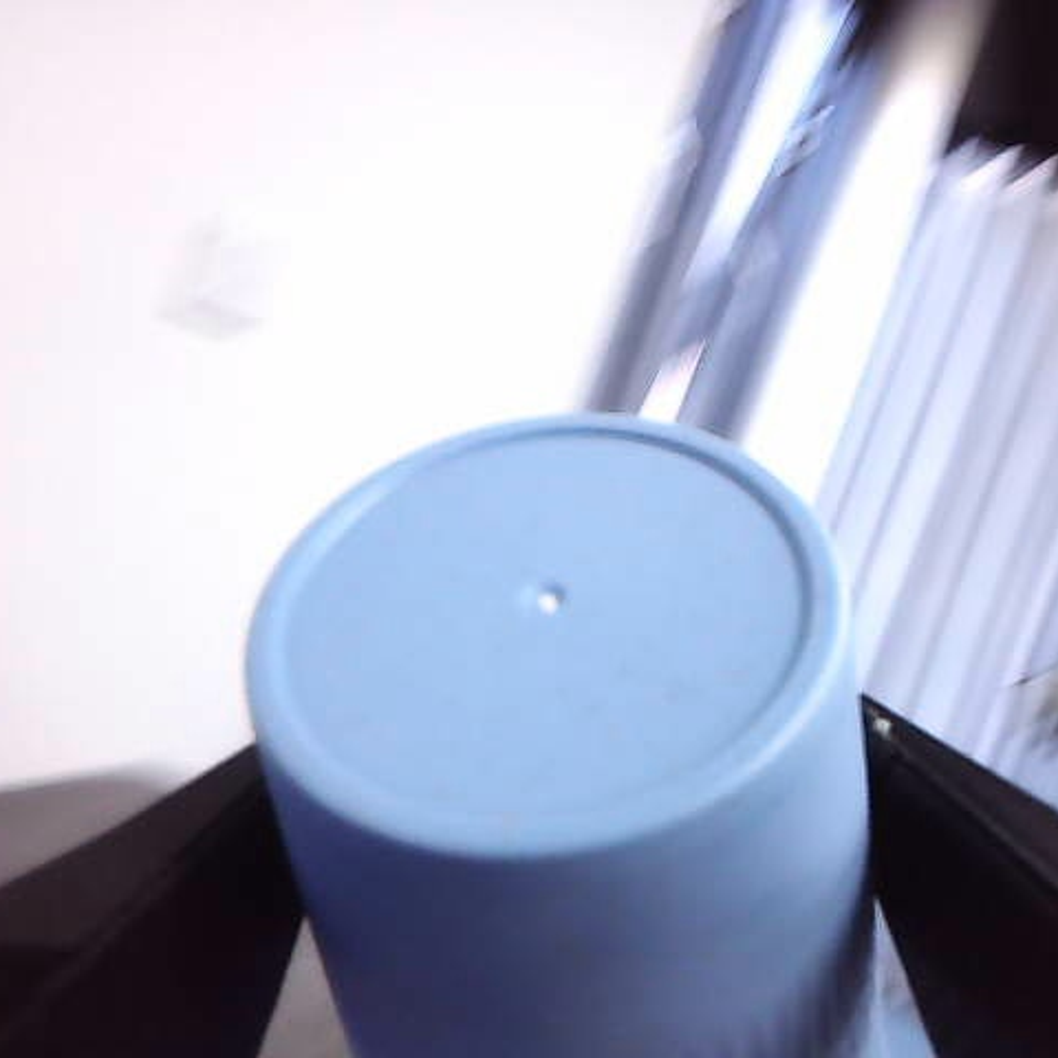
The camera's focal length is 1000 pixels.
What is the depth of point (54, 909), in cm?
8.2
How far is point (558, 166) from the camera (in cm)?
111.3
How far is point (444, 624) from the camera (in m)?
0.092
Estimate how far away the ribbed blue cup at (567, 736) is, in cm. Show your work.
Physical size ≈ 5.5 cm
Opposite edges: (256, 736), (865, 736)
Apparent size = 865 - 256 = 609 px
Distance from the camera = focal length × physical size / apparent size = 1000 × 5.5 / 609 = 9.0 cm
